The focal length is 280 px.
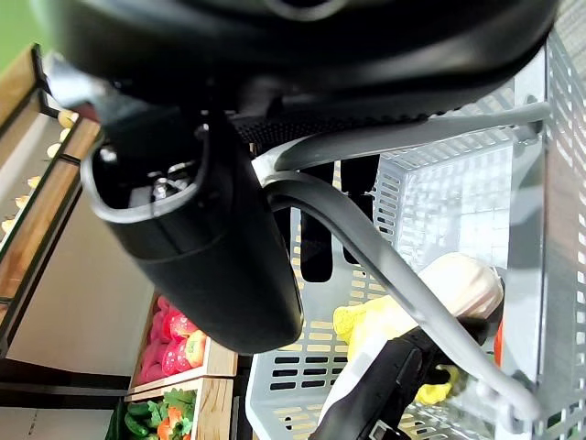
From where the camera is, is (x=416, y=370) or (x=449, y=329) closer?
(x=449, y=329)

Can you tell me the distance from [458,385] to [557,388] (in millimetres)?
157

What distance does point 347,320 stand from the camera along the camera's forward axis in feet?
1.073

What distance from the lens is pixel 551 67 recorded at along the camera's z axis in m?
0.185

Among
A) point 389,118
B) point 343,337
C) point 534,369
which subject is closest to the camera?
point 389,118

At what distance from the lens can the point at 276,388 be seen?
0.304m

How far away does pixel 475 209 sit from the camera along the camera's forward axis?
13.47 inches

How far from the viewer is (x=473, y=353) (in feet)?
0.374

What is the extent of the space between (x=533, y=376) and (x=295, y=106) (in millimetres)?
191

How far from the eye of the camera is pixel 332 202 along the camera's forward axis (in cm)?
8.2

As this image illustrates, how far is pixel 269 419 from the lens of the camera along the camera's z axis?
0.889 feet

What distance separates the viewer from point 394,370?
0.181 meters

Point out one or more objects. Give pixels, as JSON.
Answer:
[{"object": "yellow vegetable", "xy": [385, 317]}]

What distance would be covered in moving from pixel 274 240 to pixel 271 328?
0.028 m

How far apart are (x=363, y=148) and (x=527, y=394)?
15.7cm

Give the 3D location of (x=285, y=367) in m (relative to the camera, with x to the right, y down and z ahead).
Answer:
(-0.009, 0.156, 0.311)

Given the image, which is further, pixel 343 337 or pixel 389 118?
pixel 343 337

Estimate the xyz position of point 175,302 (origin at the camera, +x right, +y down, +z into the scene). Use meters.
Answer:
(-0.029, 0.018, 0.068)
